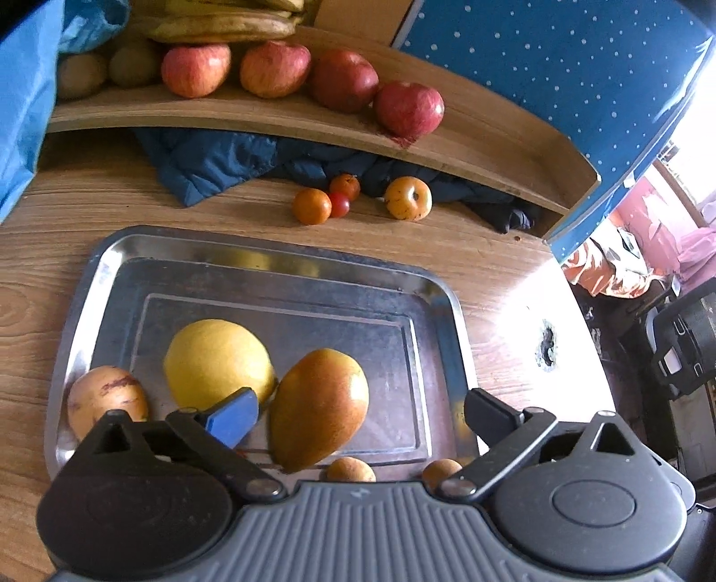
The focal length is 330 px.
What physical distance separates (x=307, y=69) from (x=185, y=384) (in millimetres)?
279

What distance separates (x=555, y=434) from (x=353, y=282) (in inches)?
8.26

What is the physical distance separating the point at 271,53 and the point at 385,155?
0.515 feet

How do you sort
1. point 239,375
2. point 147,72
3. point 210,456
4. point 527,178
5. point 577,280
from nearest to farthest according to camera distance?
point 210,456 < point 239,375 < point 147,72 < point 527,178 < point 577,280

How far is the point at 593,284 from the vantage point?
131.1 centimetres

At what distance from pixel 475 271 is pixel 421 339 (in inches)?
4.70

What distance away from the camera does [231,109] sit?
0.777 ft

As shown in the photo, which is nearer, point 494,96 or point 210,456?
point 210,456

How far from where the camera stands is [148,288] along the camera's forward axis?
0.203 metres

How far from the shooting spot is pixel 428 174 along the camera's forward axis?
334 millimetres

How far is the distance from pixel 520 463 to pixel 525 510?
2.1 cm

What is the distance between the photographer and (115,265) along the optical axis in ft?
0.643

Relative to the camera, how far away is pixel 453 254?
0.339m

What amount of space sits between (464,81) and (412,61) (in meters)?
0.071

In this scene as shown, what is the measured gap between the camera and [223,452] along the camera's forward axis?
0.070 meters

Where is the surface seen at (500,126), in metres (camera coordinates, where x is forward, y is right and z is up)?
(0.373, 0.191, 0.249)

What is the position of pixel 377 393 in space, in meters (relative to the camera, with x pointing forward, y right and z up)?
(0.230, 0.012, -0.060)

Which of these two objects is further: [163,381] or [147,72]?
[147,72]

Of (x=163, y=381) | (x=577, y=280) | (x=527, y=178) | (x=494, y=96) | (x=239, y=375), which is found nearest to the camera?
(x=239, y=375)

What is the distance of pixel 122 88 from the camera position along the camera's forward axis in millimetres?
205

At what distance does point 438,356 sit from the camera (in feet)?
0.869

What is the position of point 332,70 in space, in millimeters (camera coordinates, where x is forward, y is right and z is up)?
(247, -26, 220)

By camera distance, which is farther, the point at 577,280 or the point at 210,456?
the point at 577,280
